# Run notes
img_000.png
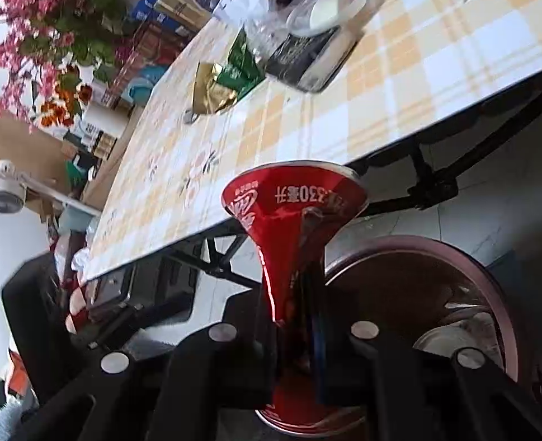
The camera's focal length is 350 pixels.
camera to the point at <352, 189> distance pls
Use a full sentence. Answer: The distance between the camera and the point at <352, 189> comes out to 10.3 cm.
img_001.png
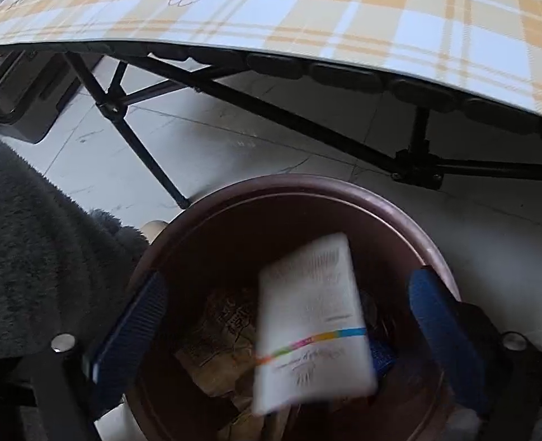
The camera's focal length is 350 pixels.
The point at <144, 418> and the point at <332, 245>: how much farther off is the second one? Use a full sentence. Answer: Relative to the camera, the point at <332, 245> is deeper than the point at <144, 418> by 8.6 cm.
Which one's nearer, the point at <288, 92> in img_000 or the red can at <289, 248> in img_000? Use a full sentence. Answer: Of the two, the point at <288, 92> in img_000 and the red can at <289, 248> in img_000, the one nearest the camera is the red can at <289, 248> in img_000.
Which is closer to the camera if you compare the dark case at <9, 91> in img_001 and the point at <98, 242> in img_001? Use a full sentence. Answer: Comparing how far the dark case at <9, 91> in img_001 and the point at <98, 242> in img_001 are from the camera, the nearer is the point at <98, 242> in img_001.
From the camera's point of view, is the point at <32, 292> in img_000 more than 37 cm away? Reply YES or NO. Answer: NO
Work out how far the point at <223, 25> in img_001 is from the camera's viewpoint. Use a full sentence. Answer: Looking through the camera, the point at <223, 25> in img_001 is about 13.7 cm away.
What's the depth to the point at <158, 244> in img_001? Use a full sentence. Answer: The point at <158, 244> in img_001 has a depth from the camera of 27.8 cm.
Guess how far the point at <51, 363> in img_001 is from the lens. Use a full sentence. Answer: The point at <51, 363> in img_001 lies at roughly 6.1 cm from the camera.
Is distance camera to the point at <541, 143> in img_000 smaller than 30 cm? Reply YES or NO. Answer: NO
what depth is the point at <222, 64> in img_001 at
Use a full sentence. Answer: Relative to the camera, the point at <222, 64> in img_001 sits at a depth of 14.0 cm.
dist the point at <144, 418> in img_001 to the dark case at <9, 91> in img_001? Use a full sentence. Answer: The distance separating the point at <144, 418> in img_001 and the dark case at <9, 91> in img_001 is roughly 101.5 cm.
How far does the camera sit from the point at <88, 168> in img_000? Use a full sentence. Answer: The camera depth at the point at <88, 168> in img_000 is 172.0 cm.
